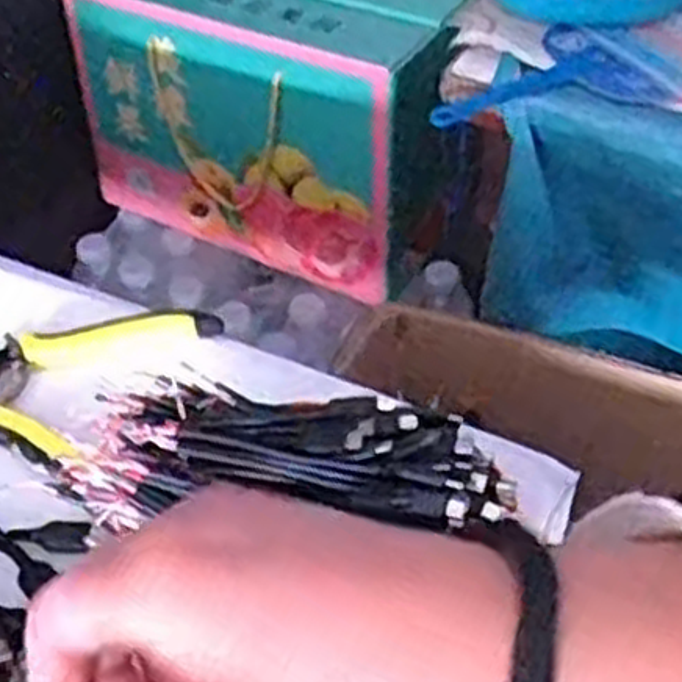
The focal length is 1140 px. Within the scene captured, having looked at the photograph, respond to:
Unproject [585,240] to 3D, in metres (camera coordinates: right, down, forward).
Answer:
(0.163, -0.067, 0.776)

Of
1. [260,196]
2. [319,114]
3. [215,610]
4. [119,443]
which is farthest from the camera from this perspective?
[260,196]

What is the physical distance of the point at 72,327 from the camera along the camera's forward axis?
58.9 centimetres

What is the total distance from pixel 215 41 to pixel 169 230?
234 mm

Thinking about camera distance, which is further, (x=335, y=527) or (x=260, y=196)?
(x=260, y=196)

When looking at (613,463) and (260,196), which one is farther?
(260,196)

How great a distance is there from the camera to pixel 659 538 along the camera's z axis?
31.7 cm

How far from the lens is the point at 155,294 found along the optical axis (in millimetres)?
1067

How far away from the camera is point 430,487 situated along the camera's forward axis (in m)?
0.415

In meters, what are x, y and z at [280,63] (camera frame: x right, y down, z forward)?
(-0.048, -0.217, 0.899)

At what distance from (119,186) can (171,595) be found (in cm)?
86.6

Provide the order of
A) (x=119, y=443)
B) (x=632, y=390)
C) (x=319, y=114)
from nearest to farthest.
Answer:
1. (x=119, y=443)
2. (x=632, y=390)
3. (x=319, y=114)

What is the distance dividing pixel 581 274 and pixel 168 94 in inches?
15.82

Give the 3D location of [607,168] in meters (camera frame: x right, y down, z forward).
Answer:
(0.163, -0.106, 0.713)

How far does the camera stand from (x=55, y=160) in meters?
1.060

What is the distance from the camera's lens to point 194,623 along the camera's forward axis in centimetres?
26.7

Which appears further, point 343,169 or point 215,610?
point 343,169

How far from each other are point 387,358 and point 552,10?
273mm

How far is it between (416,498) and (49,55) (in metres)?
0.739

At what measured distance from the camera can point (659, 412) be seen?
0.793 meters

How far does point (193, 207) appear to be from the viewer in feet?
3.469

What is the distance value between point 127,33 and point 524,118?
1.321ft

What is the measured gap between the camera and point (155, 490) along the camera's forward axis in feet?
1.420
